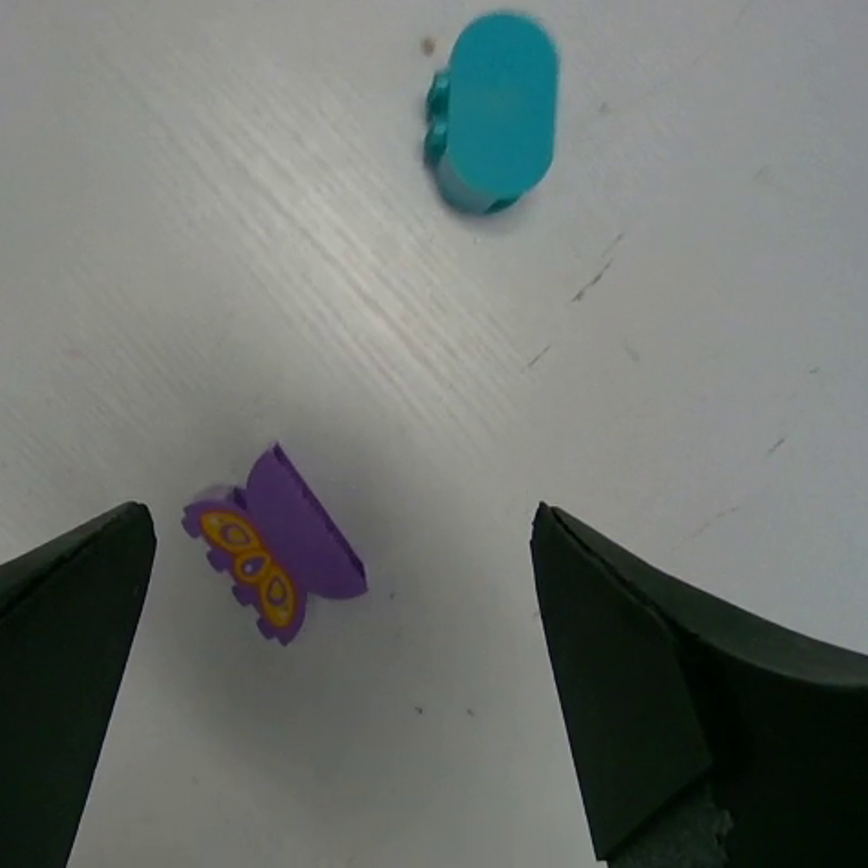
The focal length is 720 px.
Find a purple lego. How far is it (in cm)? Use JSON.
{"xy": [271, 534], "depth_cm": 26.0}
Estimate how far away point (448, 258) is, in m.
0.283
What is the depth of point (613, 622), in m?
0.102
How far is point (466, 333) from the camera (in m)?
0.287
